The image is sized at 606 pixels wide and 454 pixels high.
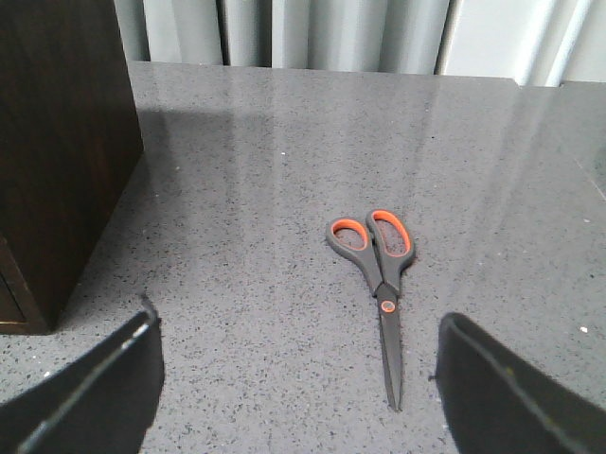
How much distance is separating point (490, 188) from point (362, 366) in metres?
0.271

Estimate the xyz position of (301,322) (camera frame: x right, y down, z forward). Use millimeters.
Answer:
(-4, 81, 357)

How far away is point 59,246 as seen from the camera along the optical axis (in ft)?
1.112

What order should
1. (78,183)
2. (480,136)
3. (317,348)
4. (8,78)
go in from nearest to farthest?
(8,78) < (317,348) < (78,183) < (480,136)

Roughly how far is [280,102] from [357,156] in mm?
160

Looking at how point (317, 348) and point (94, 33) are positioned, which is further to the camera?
point (94, 33)

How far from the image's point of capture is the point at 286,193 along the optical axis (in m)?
0.480

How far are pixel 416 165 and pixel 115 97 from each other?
0.322 meters

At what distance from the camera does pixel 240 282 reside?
1.260ft

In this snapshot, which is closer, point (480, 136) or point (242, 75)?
point (480, 136)

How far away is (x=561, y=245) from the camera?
0.436 metres

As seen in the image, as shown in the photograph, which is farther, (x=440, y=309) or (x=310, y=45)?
(x=310, y=45)

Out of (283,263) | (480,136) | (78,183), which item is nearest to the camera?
(78,183)

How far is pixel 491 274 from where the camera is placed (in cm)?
40.3

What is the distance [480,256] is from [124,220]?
329 mm

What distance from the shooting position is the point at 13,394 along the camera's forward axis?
0.991 feet

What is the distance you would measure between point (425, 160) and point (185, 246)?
29.3cm

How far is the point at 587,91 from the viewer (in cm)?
70.5

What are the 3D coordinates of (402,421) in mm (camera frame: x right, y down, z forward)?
(62, 132, 301)

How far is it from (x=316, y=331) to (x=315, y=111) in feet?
1.163

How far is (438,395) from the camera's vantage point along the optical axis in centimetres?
9.7

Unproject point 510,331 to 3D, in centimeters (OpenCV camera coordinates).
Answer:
(15.7, 8.8, 35.9)

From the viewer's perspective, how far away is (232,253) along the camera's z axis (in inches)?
16.09
